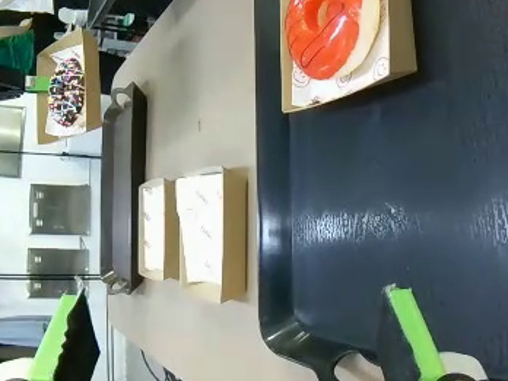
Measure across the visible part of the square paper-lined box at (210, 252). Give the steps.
Physical span ≈ 14.9 cm
Endpoints: (210, 168), (210, 301)
Span in the image = 301 − 168 = 133 px
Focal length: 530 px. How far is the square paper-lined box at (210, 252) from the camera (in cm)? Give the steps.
Distance from the camera = focal length × physical span / span in the image = 530 × 14.9 / 133 = 59.4 cm
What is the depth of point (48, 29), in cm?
282.8
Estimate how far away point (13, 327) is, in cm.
384.0
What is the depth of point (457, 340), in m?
0.278
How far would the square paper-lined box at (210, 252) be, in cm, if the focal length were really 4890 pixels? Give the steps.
Distance from the camera = focal length × physical span / span in the image = 4890 × 14.9 / 133 = 547.8 cm
